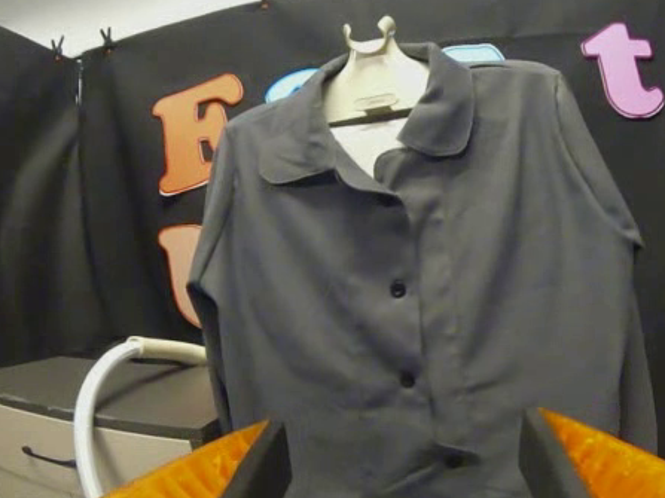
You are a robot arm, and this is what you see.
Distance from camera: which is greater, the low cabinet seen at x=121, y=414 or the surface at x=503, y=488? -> My answer is the low cabinet seen at x=121, y=414.
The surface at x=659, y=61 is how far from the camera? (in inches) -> I'd say 35.7in.
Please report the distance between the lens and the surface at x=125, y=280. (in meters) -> Estimated at 1.313m.
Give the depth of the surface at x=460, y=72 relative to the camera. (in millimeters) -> Maybe 457mm.
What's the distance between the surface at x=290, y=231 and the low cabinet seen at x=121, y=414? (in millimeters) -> My estimate is 333mm.
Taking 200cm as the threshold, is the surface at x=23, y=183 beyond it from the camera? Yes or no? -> No.
